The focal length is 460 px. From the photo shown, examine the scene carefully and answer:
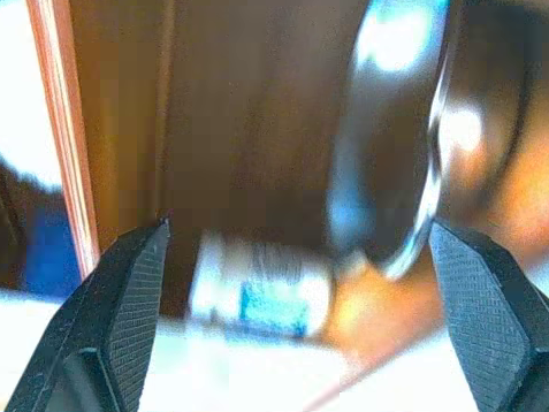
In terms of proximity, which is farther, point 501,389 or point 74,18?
point 74,18

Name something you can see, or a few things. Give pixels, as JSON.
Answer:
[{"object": "bowl", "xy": [404, 139]}]

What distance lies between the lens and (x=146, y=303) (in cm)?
8.9

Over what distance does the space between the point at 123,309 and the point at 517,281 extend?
0.070 meters

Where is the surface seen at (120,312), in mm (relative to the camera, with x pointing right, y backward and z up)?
(-26, -74, -18)

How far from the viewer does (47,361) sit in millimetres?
66

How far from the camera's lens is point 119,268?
83 mm

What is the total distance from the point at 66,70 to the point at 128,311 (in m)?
0.087

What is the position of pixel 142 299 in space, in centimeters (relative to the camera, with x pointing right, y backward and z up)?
(-2.6, -8.7, -1.8)

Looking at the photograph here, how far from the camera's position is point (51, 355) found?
6.7cm

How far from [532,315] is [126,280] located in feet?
0.228

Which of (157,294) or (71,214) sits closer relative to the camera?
(157,294)

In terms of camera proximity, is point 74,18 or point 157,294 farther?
point 74,18

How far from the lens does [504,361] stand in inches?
3.01

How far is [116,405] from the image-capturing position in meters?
0.074

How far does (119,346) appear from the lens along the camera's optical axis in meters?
0.073

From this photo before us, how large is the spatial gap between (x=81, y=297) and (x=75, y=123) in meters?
0.090

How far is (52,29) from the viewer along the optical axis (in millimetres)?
121
